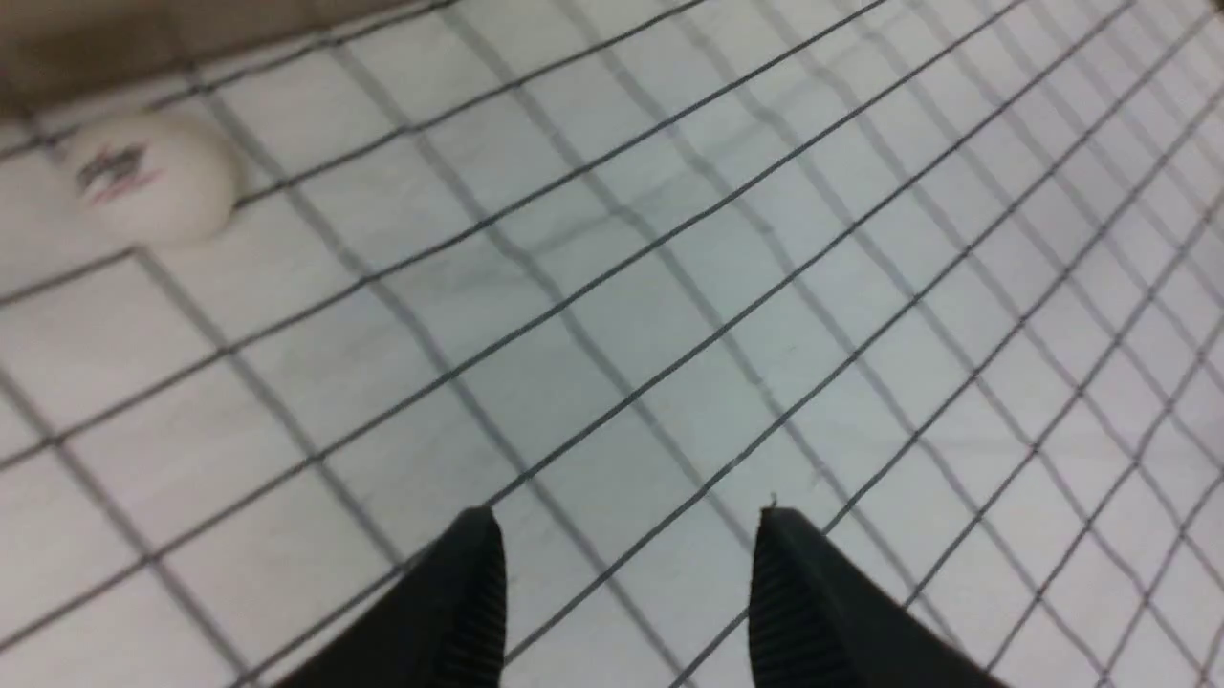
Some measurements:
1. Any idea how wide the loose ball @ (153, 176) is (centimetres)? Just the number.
3.5
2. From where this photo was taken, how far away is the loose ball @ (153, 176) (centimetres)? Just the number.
21.7
